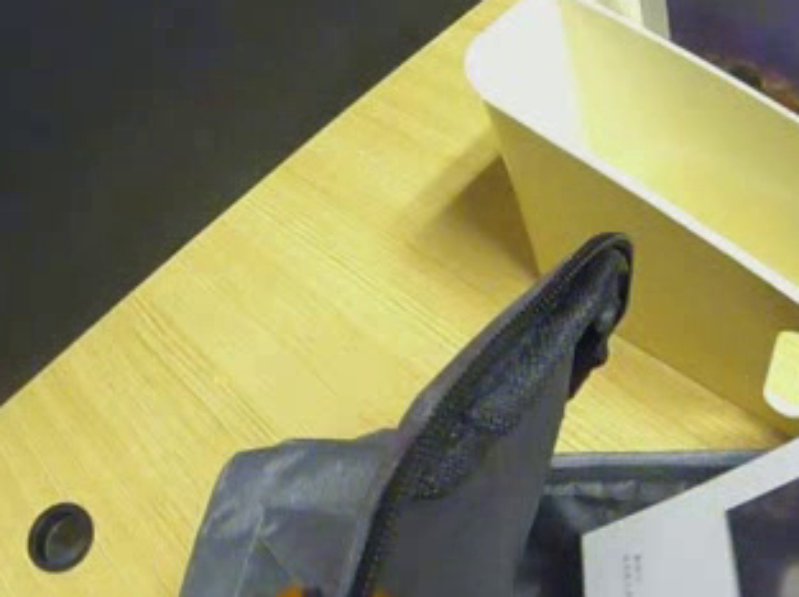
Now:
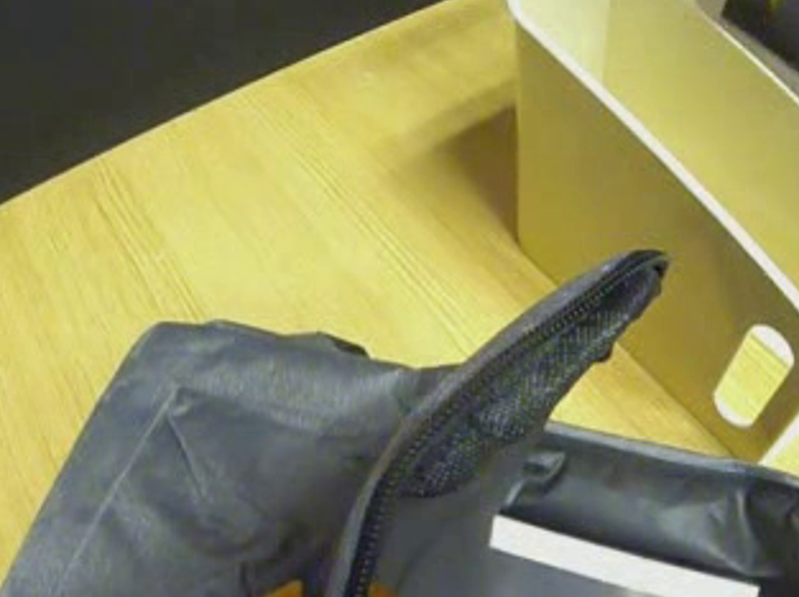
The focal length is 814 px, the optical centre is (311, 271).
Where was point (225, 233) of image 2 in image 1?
[273, 341]
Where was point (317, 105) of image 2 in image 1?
[321, 194]
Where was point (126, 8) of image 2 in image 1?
[112, 152]
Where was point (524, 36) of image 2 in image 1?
[495, 111]
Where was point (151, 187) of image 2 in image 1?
[189, 310]
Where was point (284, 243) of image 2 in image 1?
[331, 340]
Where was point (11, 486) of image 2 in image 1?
out of view
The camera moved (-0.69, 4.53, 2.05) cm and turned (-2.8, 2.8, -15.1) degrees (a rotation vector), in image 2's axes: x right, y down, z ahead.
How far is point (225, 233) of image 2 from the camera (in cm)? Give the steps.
Match in image 1: (273, 341)
Lens distortion: too large to triangulate
Depth by eye: about 55.0 cm
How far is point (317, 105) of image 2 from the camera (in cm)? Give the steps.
Match in image 1: (321, 194)
Lens distortion: too large to triangulate
Depth by eye: about 61.5 cm
